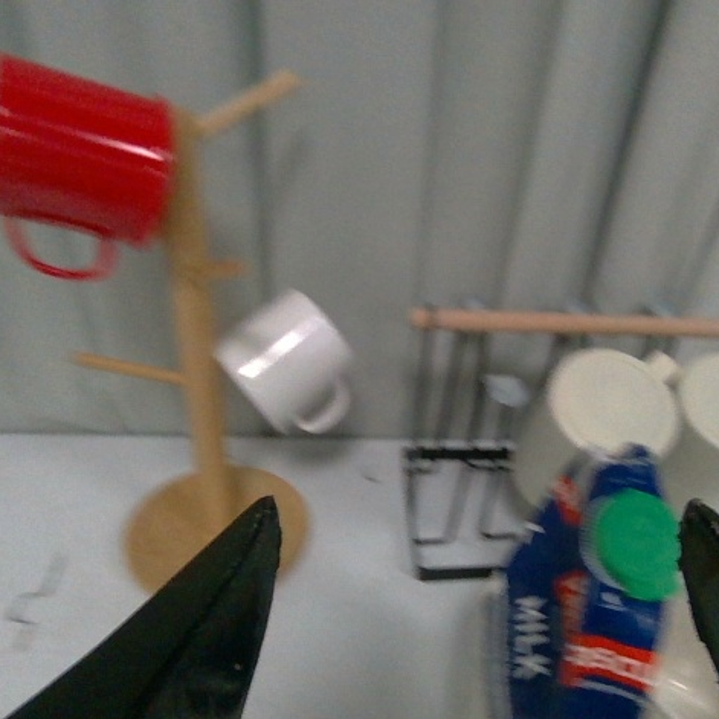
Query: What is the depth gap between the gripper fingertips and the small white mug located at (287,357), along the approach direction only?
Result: about 24.4 centimeters
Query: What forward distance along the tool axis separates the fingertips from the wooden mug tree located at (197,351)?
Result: about 22.7 centimeters
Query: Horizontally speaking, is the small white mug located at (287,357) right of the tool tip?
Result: nope
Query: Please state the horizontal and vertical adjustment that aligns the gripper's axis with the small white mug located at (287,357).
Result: left by 8.3 centimeters, down by 10.3 centimeters
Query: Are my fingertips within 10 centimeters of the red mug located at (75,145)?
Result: nope
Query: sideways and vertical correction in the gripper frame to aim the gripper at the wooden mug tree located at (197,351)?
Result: left by 13.0 centimeters, down by 9.1 centimeters
